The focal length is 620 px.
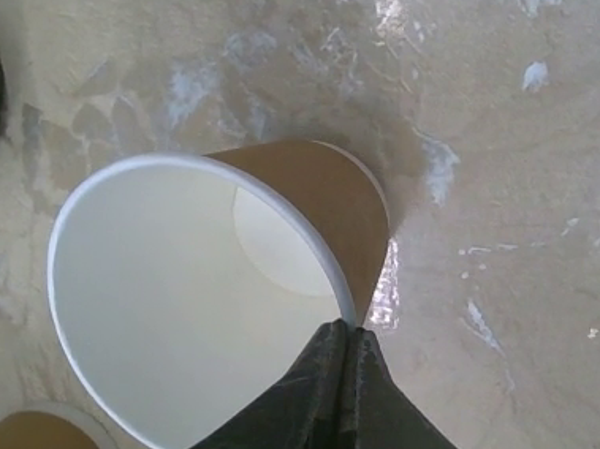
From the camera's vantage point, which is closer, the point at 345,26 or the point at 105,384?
the point at 105,384

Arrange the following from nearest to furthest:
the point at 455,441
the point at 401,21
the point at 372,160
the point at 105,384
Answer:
the point at 105,384 < the point at 401,21 < the point at 372,160 < the point at 455,441

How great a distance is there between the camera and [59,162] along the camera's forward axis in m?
0.276

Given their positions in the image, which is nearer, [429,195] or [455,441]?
[429,195]

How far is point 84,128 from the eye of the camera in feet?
0.876

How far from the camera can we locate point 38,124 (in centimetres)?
27.2

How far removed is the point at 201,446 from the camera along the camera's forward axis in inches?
3.13

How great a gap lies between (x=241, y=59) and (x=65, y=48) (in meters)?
0.073

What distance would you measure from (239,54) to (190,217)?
0.069 m

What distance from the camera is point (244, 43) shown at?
23.5 centimetres

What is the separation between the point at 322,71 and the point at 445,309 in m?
0.106

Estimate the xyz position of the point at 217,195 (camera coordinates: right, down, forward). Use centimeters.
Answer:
(-2.7, -1.0, 21.7)

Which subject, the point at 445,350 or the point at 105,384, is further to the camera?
the point at 445,350

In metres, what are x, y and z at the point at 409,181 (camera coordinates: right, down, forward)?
(0.042, -0.017, 0.234)

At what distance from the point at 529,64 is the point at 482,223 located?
61 millimetres

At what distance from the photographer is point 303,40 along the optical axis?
0.748ft

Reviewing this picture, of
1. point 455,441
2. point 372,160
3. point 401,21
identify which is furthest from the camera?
point 455,441

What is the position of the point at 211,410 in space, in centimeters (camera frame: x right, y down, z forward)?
(-2.7, 5.7, 19.1)

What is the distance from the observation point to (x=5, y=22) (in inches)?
10.26

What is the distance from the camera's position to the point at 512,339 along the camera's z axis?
0.244 m

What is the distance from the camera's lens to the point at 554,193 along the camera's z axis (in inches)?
8.63

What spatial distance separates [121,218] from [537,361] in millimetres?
171

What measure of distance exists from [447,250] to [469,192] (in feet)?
0.085
